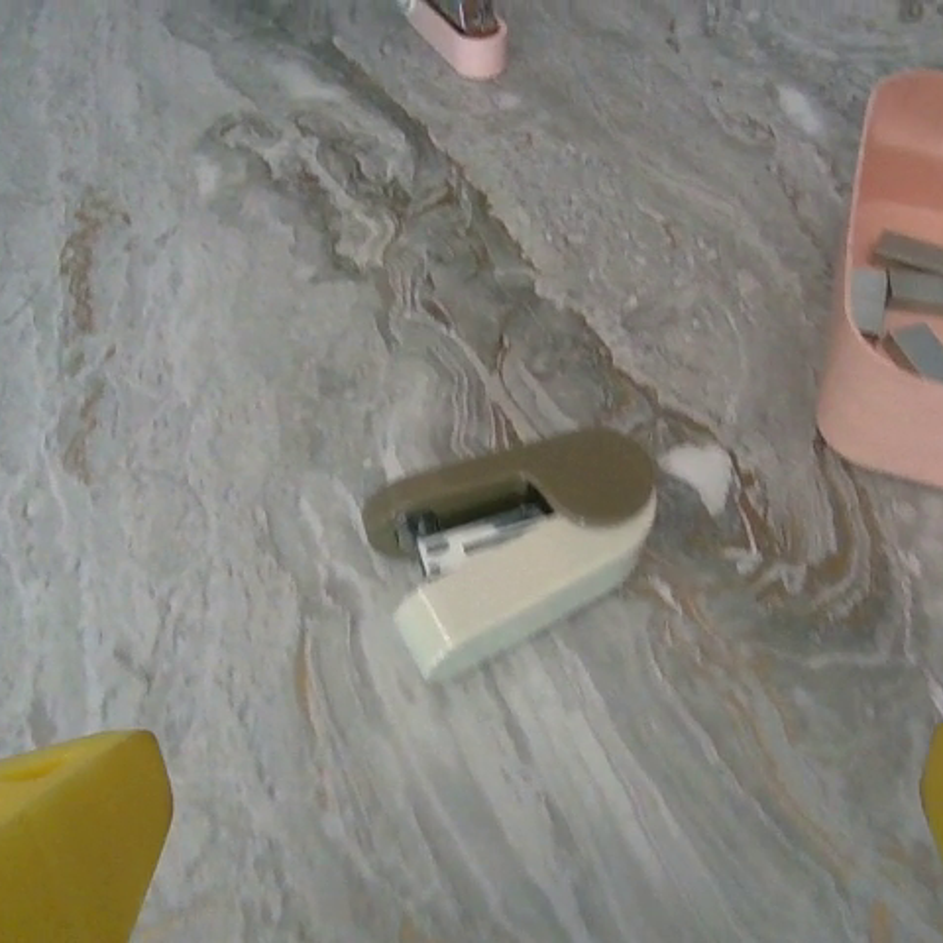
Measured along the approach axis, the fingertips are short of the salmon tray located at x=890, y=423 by 10.3 cm.
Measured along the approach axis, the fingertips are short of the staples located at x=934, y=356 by 14.6 cm.
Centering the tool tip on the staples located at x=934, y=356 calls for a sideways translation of 11.5 cm to the right.
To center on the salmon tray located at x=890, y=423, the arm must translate right.
